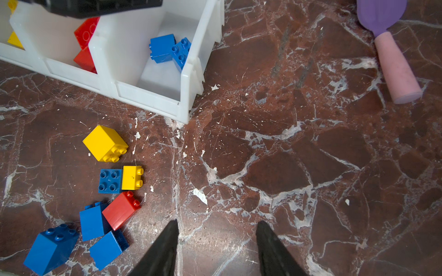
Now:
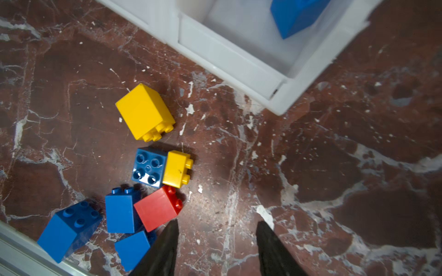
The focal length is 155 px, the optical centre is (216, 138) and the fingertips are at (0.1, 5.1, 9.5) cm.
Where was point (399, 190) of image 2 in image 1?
[277, 153]
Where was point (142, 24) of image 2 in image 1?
[96, 90]
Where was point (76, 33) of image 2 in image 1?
[54, 104]
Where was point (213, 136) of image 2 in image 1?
[155, 149]
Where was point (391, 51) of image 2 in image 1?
[248, 75]
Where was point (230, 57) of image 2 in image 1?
[148, 98]
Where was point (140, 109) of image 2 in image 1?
[99, 140]
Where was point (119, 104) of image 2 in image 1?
[85, 140]
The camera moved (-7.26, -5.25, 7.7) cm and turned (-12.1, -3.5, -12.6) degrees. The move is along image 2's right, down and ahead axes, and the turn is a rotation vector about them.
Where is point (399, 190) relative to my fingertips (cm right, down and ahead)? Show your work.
Match in image 1: (277, 153)
Lens distortion: small
Corrected for the turn = (277, 153) rotated by (12.1, 3.5, 12.6) degrees = (286, 135)
Parallax in x = 286 - 399 = -113 px
Pixels from centre = 286 - 216 = 70 px
Depth = (focal length × move right - pixels from centre × move ahead) / parallax = (155 × (-7.26) - 70 × 7.7) / (-113) = (-1125.3 - 539) / (-113) = -1664.3 / (-113) = 14.7 cm
Right of the camera ≈ 17.5 cm
Down from the camera ≈ 4.6 cm
From the fingertips = (right, down, depth) - fingertips = (17.5, 4.6, 14.7) - (0.1, 5.1, 9.5) = (17.4, -0.5, 5.2) cm
Would the fingertips close on that exact spot? no
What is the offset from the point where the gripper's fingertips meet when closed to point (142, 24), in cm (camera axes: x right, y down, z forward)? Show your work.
Match in image 1: (96, 90)
Lens distortion: small
Corrected for the turn = (96, 90) rotated by (12.1, 3.5, 12.6) degrees = (116, 27)
Parallax in x = 116 - 142 = -26 px
Pixels from centre = 116 - 216 = -100 px
Depth = (focal length × move right - pixels from centre × move ahead) / parallax = (155 × (-7.26) - (-100) × 7.7) / (-26) = (-1125.3 - (-770)) / (-26) = -355.3 / (-26) = 13.7 cm
Right of the camera ≈ -6.6 cm
Down from the camera ≈ -9.4 cm
From the fingertips = (right, down, depth) - fingertips = (-6.6, -9.4, 13.7) - (0.1, 5.1, 9.5) = (-6.7, -14.5, 4.2) cm
Would the fingertips close on that exact spot? no
